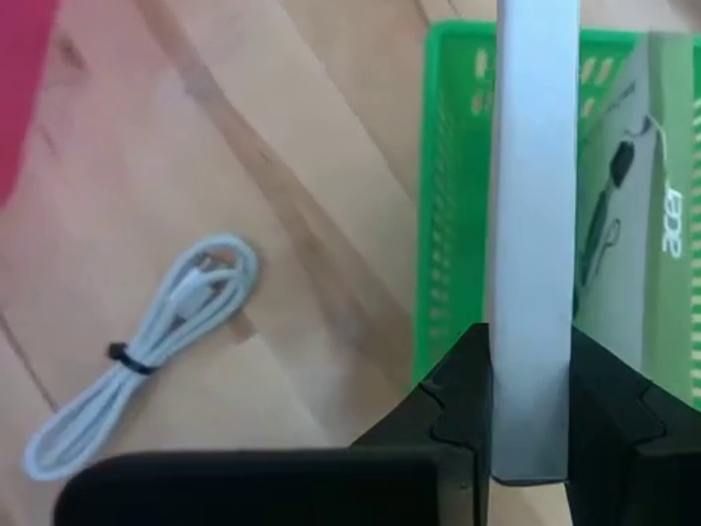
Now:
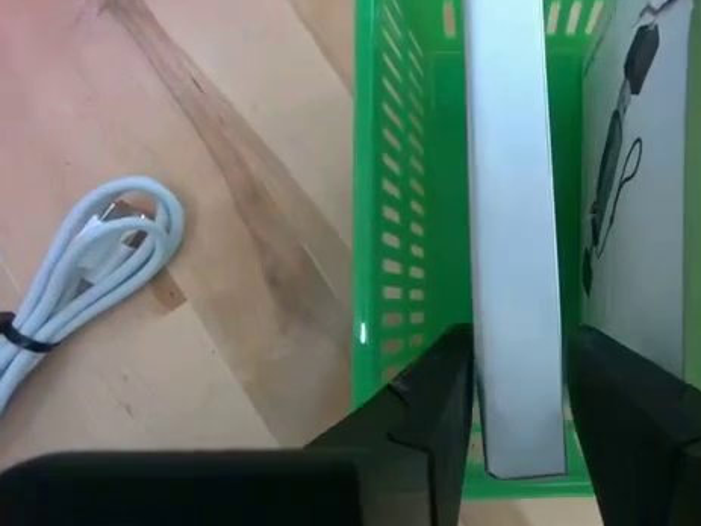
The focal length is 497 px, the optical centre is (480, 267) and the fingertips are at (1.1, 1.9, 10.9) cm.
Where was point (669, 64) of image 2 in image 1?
[640, 177]
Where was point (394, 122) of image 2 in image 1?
[441, 191]
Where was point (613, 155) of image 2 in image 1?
[600, 224]
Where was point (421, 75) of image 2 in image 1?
[455, 144]
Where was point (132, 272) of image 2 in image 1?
[217, 309]
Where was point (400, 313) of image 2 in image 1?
[443, 328]
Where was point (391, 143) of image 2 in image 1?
[438, 204]
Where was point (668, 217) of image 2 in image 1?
[635, 278]
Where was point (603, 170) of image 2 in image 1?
[591, 232]
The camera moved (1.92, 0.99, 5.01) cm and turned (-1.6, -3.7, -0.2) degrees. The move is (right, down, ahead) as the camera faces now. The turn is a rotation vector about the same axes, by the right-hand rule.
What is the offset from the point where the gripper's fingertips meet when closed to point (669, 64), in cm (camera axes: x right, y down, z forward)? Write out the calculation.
Match in image 1: (640, 177)
Lens distortion: small
Without the rotation = (640, 177) rotated by (1.6, 3.7, 0.2) degrees = (678, 161)
Disparity in y = 161 - 64 = 97 px
Pixels from centre = 161 - 267 = -106 px
Depth = (focal length * move down - pixels from centre * move ahead) / disparity = (497 * 0.99 - (-106) * 5.01) / 97 = (492.03 - (-531.06)) / 97 = 1023.09 / 97 = 10.5 cm
Right of the camera = (x - centre x) * depth / focal length = (669 - 480) * 10.5 / 497 = 4.0 cm
Down from the camera = (y - centre y) * depth / focal length = (64 - 267) * 10.5 / 497 = -4.3 cm
From the fingertips = (right, down, depth) - fingertips = (4.0, -4.3, 10.5) - (1.1, 1.9, 10.9) = (2.9, -6.2, -0.4) cm
Between the fingers? no
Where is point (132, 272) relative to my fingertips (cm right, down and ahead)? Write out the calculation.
Match in image 1: (217, 309)
Lens distortion: small
Without the rotation = (217, 309) rotated by (1.6, 3.7, 0.2) degrees = (257, 293)
Disparity in x = 257 - 132 = 125 px
Pixels from centre = 257 - 480 = -223 px
Depth = (focal length * move right - pixels from centre * move ahead) / disparity = (497 * 1.92 - (-223) * 5.01) / 125 = (954.24 - (-1117.23)) / 125 = 2071.47 / 125 = 16.6 cm
Right of the camera ~ -11.8 cm
Down from the camera ~ 0.2 cm
From the fingertips = (right, down, depth) - fingertips = (-11.8, 0.2, 16.6) - (1.1, 1.9, 10.9) = (-12.9, -1.7, 5.7) cm
Between the fingers? no
